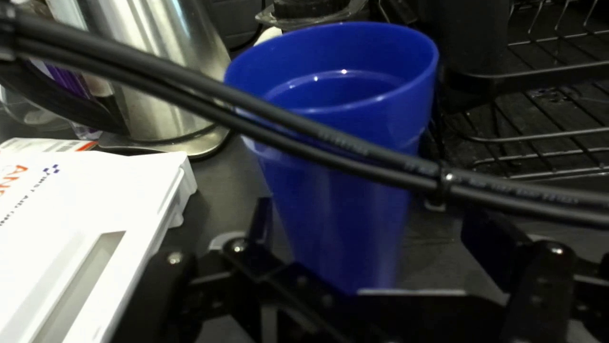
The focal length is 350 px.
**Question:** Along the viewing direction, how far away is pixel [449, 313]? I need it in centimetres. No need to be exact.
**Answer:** 9

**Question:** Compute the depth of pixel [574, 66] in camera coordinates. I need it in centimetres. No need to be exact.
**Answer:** 16

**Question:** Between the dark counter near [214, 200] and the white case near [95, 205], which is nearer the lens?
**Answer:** white case

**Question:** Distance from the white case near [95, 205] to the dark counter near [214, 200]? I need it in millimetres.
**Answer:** 98

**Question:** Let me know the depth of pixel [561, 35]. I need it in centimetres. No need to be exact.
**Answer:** 39

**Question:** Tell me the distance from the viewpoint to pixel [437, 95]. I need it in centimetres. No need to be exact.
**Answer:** 25

